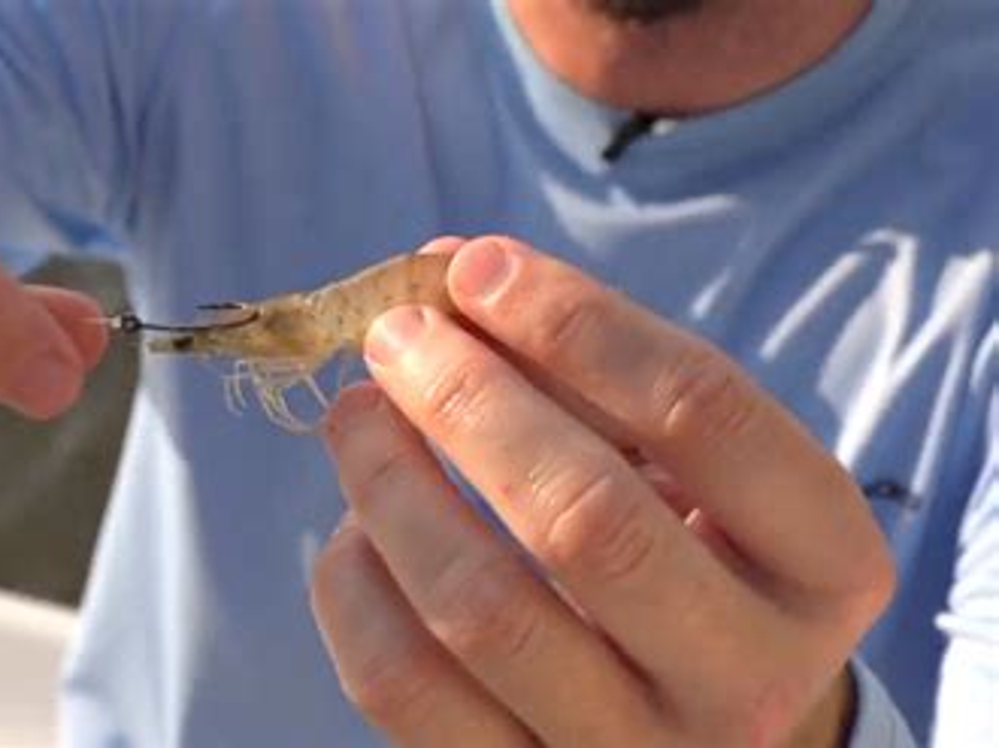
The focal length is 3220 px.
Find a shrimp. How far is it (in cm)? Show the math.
Location: (298, 331)
Opposite edges: (149, 349), (443, 286)
Span in the image = sqrt((443 - 149)^2 + (349 - 286)^2) = 301 px
True span ≈ 5.2 cm
Depth = focal length * true span / span in the image = 3220 * 5.2 / 301 = 55.6 cm
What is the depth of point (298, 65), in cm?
72.4
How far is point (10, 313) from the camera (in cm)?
50.2
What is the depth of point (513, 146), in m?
0.713
